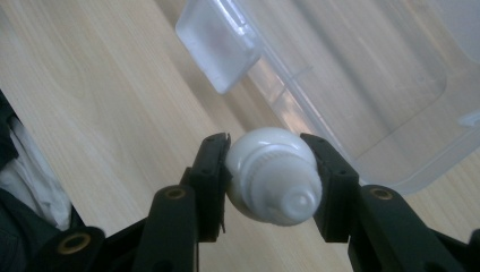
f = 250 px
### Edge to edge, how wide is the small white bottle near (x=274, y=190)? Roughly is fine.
Approximately 3 cm.

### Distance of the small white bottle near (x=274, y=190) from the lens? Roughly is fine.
7 cm or so.

